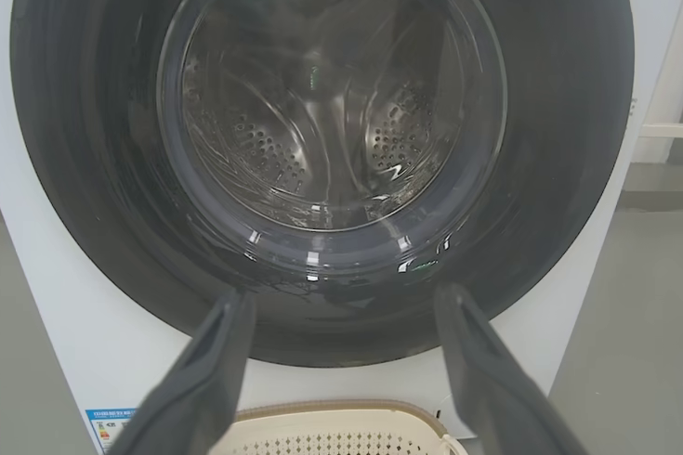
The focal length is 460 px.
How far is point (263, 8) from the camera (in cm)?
37.1
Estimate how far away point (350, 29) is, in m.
0.392
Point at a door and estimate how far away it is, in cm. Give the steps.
Pixel: (553, 124)
Edge pixels: (21, 130), (623, 130)
Span in pixels = 623 - 21 = 602 px
True span ≈ 47.1 cm
Distance from the camera = focal length * true span / span in pixels = 460 * 47.1 / 602 = 36.0 cm
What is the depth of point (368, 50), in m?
0.405
